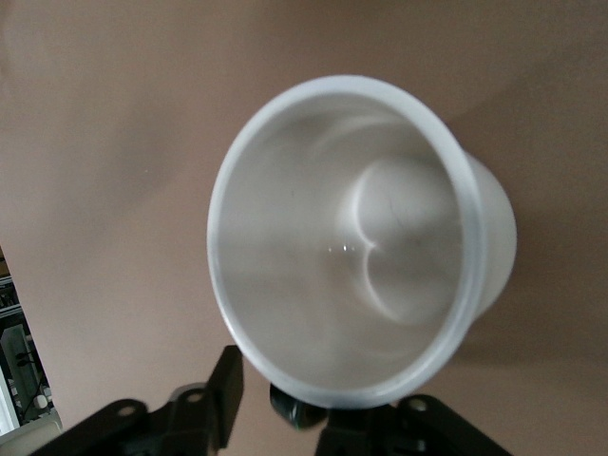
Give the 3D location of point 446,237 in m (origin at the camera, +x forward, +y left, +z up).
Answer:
(0.156, -0.059, -0.003)

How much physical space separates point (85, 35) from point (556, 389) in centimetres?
47.3

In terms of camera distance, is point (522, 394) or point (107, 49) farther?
point (107, 49)

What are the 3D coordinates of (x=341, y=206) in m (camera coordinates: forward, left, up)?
(0.176, -0.017, 0.011)

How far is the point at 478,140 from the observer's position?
6.08 inches

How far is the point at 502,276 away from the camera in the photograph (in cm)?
15.1

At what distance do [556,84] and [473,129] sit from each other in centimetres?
3.2

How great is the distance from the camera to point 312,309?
0.16 metres

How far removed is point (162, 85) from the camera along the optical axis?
30.1cm

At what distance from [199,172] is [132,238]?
0.14m

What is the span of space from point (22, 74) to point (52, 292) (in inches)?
12.05

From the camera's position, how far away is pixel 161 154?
12.43 inches

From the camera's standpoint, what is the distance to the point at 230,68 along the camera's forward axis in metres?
0.25

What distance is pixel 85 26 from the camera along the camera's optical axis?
0.37 m

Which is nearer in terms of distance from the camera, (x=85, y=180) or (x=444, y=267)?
(x=444, y=267)

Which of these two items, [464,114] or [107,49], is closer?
[464,114]

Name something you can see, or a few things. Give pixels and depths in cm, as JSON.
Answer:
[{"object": "mug", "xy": [351, 238], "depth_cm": 18.0}]

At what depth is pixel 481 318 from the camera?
0.543ft
